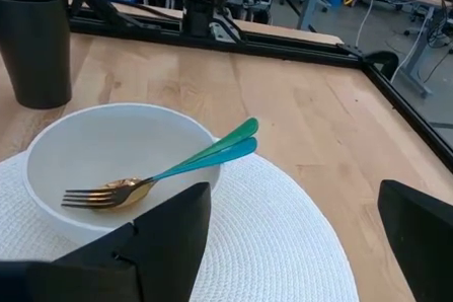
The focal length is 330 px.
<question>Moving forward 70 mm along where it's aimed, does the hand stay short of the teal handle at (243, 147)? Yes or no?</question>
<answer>yes</answer>
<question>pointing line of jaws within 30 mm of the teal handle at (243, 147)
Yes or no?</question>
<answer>no</answer>
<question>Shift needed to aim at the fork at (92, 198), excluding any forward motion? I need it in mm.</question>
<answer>159 to the left, 95 down</answer>
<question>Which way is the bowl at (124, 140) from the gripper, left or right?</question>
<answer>left</answer>
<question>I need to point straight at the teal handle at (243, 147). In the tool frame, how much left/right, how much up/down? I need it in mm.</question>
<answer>26 to the left, 51 down</answer>
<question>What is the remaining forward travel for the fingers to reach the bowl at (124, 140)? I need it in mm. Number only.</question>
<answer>204</answer>
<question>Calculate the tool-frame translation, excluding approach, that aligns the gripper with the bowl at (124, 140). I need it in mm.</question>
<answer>146 to the left, 60 down</answer>
